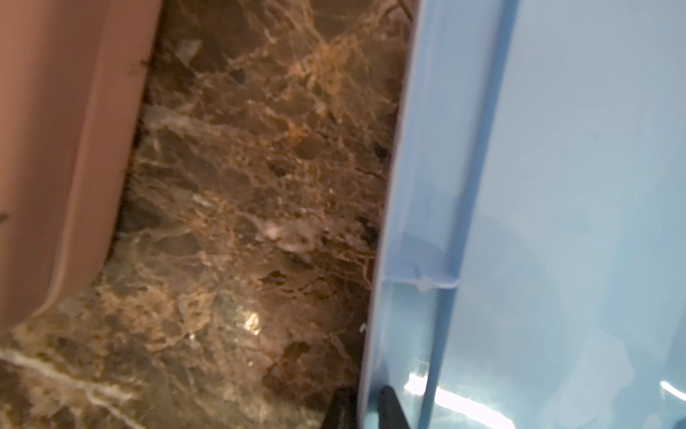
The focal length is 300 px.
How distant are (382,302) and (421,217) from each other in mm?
26

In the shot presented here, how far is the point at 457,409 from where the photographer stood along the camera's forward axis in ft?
0.30

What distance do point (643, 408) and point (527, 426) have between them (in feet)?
0.13

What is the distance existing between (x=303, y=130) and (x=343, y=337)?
57 mm

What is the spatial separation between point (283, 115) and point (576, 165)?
79 mm

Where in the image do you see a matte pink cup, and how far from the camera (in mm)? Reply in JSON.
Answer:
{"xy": [25, 148], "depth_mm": 54}

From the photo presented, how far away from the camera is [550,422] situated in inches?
3.67

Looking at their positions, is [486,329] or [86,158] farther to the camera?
[486,329]

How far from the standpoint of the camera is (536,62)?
76 mm

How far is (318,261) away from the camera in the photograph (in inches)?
3.39

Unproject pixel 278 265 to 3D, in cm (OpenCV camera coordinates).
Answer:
(-1.8, 1.4, 8.6)

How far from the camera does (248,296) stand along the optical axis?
0.09 meters

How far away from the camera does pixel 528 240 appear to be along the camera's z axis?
8.4cm

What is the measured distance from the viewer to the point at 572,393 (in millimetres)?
91

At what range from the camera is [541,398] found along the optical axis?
0.09 m

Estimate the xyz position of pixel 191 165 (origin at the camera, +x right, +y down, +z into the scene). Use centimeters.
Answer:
(-3.8, -1.1, 8.1)

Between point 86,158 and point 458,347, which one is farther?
point 458,347
